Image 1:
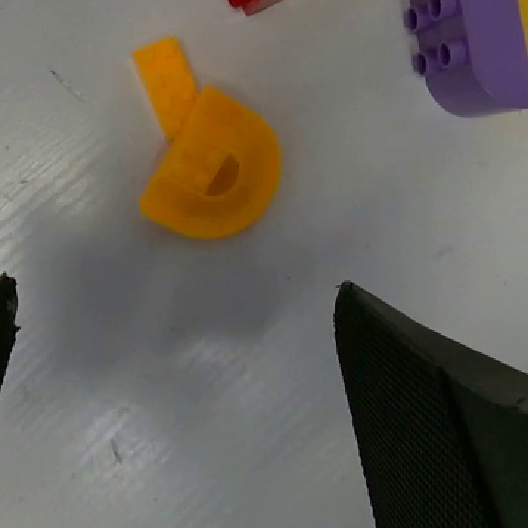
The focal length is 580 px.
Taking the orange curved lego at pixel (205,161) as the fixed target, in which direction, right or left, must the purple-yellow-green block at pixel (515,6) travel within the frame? left
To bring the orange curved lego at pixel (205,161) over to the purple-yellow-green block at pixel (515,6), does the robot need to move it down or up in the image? up
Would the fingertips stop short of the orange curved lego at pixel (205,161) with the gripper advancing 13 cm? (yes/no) No.
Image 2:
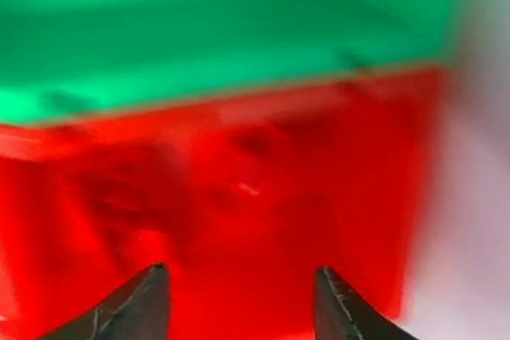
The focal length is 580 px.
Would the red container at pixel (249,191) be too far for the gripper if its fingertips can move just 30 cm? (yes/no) No.
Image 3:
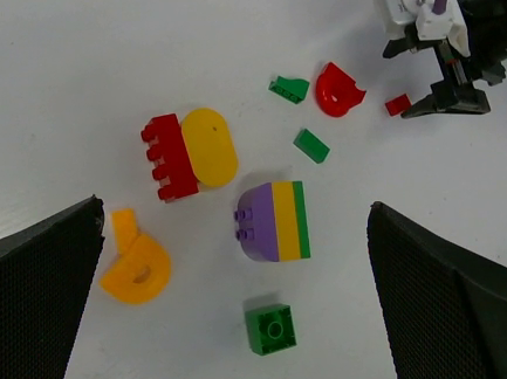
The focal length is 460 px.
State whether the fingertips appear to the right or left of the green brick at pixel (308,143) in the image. left
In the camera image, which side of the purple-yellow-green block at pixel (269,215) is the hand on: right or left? left
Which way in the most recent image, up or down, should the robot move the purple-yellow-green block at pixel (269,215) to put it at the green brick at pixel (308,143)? up
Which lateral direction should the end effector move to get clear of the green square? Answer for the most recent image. left
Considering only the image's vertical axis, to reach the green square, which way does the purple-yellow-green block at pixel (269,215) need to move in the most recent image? down
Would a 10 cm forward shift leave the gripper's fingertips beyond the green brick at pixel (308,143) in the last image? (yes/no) No.
